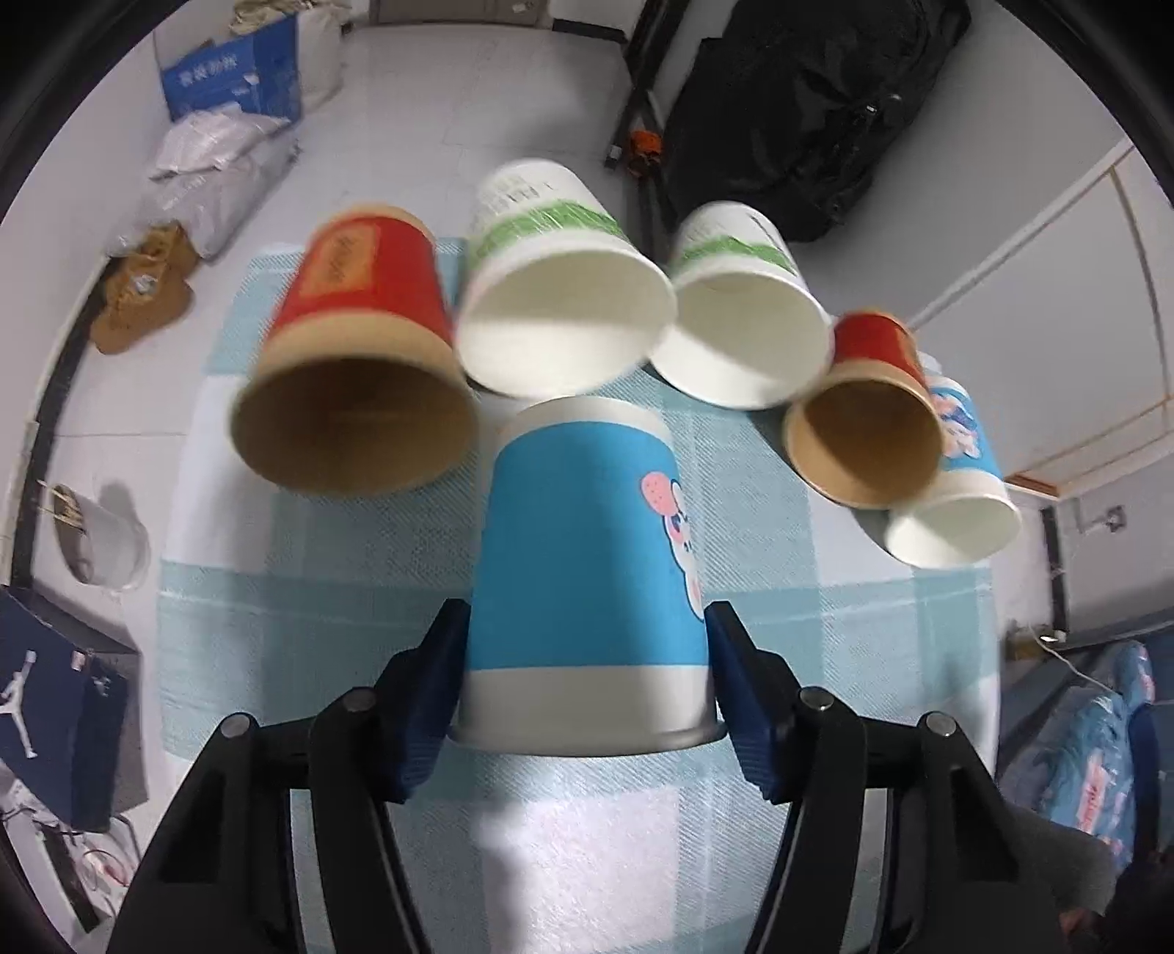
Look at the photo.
Question: Which side of the blue-checked cloth at (287, 597) is the blue paper cup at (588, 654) on in the image, left or right?
Answer: right

Question: quick one: does the blue-checked cloth at (287, 597) move right or left to get to the black backpack at (764, 150)?
Answer: right

Question: Is the blue paper cup too wide to go between the gripper's fingers at their full opening of 0.026 m? True or false?
Answer: true

Question: For reaching the black backpack at (764, 150), does the blue paper cup go up or down in the picture?
Answer: up

Question: Moving the blue paper cup so it sits at the black backpack at (764, 150): farther from the camera, or closer to the camera?
Answer: farther

Question: For reaching the black backpack at (764, 150), does the blue-checked cloth at (287, 597) go up or down in the picture?
Answer: up

Question: Which way does the blue-checked cloth at (287, 597) need to move relative to the camera to reach the black backpack at (764, 150), farther or closer?
Answer: farther

